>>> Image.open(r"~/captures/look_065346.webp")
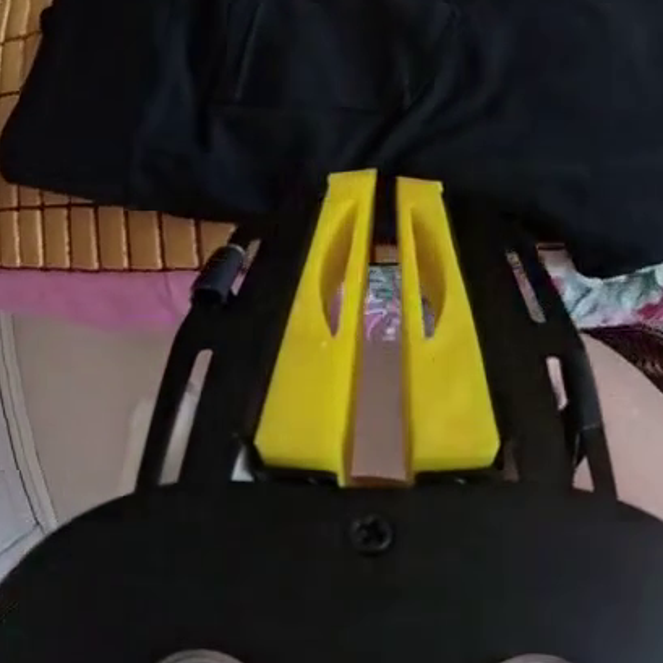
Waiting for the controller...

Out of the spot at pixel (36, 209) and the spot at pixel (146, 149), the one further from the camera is the spot at pixel (36, 209).
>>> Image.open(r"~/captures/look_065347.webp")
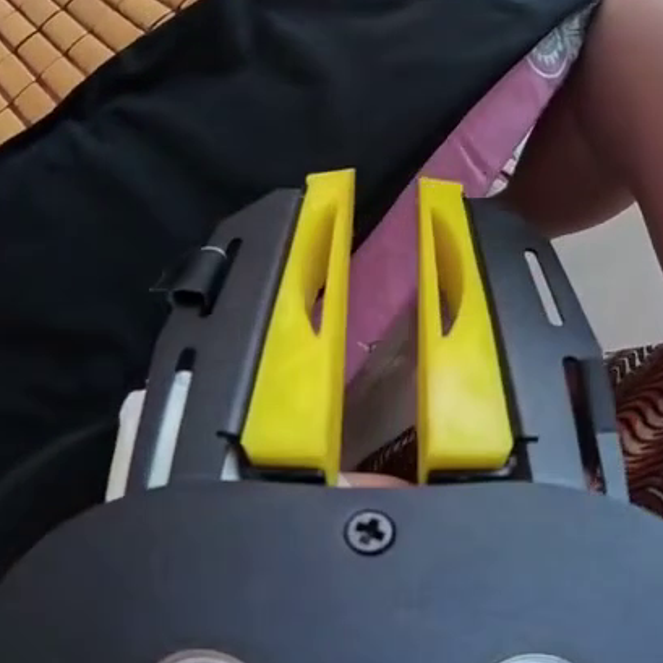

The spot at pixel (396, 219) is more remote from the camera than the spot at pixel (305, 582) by 21 cm.
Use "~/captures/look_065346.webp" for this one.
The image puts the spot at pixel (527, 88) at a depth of 21 cm.
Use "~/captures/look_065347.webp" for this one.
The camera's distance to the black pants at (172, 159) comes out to 25 cm.
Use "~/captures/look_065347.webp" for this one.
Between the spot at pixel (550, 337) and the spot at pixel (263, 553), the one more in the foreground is the spot at pixel (263, 553).
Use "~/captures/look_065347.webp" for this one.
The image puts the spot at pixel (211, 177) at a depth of 24 cm.
